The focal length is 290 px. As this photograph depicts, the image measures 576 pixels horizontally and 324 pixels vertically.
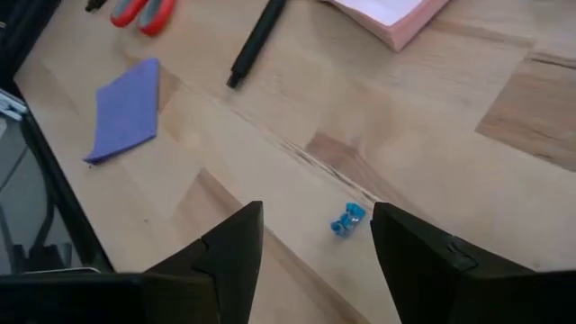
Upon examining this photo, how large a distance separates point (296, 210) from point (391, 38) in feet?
0.308

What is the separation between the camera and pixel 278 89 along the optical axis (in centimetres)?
17.6

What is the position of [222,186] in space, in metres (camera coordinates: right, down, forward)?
(-0.042, 0.014, 0.176)

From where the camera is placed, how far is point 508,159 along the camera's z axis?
4.42 inches

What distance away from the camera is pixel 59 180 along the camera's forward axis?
26.9 centimetres

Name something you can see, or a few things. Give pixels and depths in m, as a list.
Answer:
- small blue binder clip [347,219]: 0.129 m

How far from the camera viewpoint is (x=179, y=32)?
0.801 feet

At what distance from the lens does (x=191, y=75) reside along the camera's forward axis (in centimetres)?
22.1

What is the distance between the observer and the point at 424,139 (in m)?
0.129

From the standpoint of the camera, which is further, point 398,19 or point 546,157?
point 398,19

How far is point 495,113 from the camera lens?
4.66 inches

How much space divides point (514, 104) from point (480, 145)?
21 mm

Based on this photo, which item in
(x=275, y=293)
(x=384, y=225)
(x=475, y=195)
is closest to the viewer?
(x=384, y=225)

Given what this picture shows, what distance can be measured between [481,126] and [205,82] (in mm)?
172

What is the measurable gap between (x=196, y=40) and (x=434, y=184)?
7.94 inches

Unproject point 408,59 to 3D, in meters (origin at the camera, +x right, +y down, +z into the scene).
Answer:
(0.056, -0.050, 0.143)

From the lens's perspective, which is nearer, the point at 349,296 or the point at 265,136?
the point at 349,296

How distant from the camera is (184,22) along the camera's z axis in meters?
0.245
